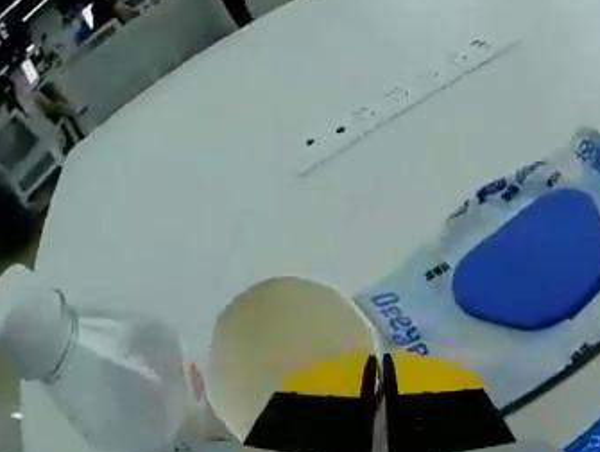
[request] Of the two, the white table at (548, 11) and the cream paper cup at (276, 338), which is closest to the camera?
[reply] cream paper cup
[request] Which is nearer to the camera, would you say: the spot at (536, 372) or the spot at (310, 38)?
[reply] spot at (536, 372)
[request] Give the depth of the spot at (337, 400) relative to the camera. Give it in m. Digits only.
[reply] 0.090
[request] Given the spot at (165, 8) and the spot at (240, 203), return the one farther from the camera.
[reply] spot at (165, 8)
